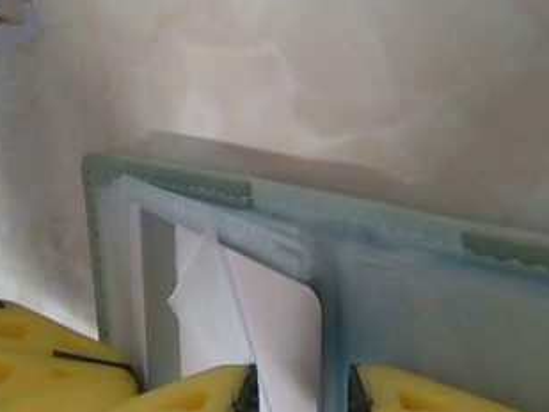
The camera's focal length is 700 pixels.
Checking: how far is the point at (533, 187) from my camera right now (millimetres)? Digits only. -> 80
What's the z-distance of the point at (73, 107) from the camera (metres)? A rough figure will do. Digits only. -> 0.16
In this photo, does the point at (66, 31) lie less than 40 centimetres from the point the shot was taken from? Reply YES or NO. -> YES
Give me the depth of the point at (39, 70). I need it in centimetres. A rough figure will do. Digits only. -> 17
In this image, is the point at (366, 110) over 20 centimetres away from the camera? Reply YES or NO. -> NO
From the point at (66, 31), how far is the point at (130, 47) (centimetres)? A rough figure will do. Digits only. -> 3
